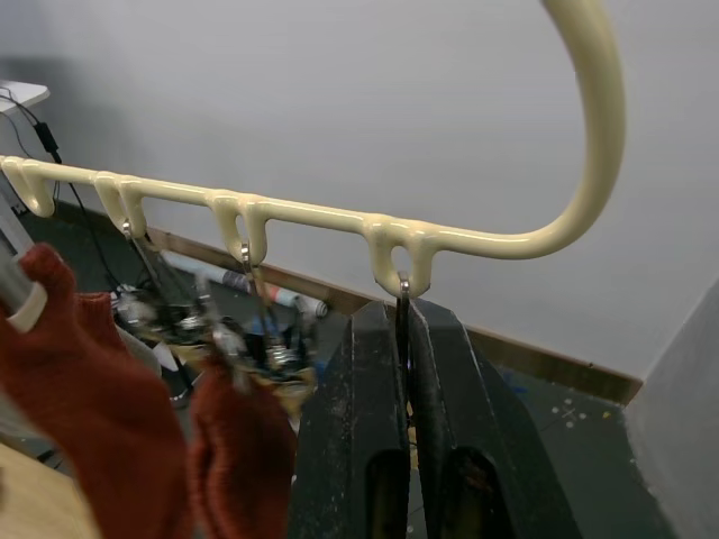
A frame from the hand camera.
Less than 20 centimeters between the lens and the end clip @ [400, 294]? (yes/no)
yes
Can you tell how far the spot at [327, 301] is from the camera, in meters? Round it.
Around 1.22 meters.
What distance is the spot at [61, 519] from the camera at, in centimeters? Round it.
Approximately 28 centimeters.
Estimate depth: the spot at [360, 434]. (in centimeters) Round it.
6 centimeters or so.
